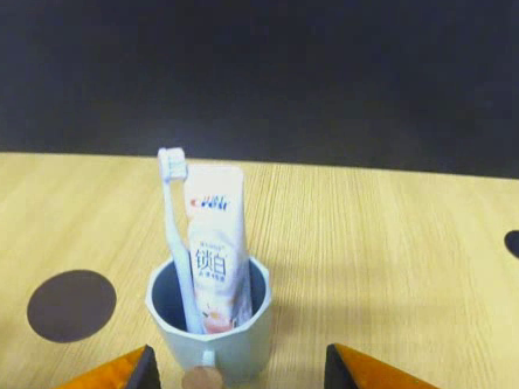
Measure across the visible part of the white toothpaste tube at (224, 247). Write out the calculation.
True span ≈ 3.2 cm
Edges: (190, 250), (246, 246)
Span in the image = √((246 − 190)² + (250 − 246)²) = 56 px
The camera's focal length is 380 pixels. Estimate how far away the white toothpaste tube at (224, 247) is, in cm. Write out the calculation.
Distance from the camera = focal length × true span ÷ span in the image = 380 × 3.2 ÷ 56 = 21.7 cm
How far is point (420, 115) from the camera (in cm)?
37.9
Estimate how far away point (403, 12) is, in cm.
29.1
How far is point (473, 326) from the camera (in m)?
0.26
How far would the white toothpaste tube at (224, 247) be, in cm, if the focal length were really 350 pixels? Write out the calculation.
Distance from the camera = focal length × true span ÷ span in the image = 350 × 3.2 ÷ 56 = 20.0 cm
